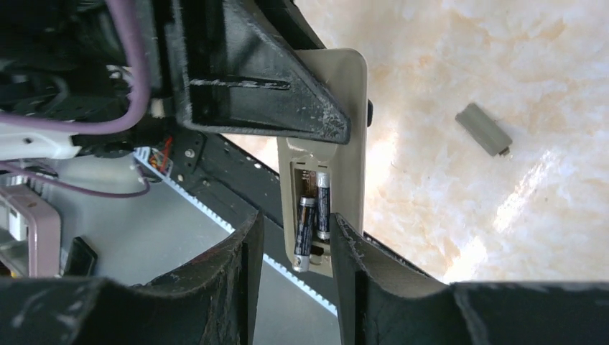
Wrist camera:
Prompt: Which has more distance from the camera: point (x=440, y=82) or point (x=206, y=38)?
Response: Farther: point (x=440, y=82)

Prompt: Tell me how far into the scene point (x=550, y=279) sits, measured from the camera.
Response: The depth is 0.320m.

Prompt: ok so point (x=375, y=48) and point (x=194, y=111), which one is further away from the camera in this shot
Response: Point (x=375, y=48) is deeper.

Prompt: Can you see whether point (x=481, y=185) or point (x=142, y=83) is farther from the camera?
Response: Looks like point (x=481, y=185).

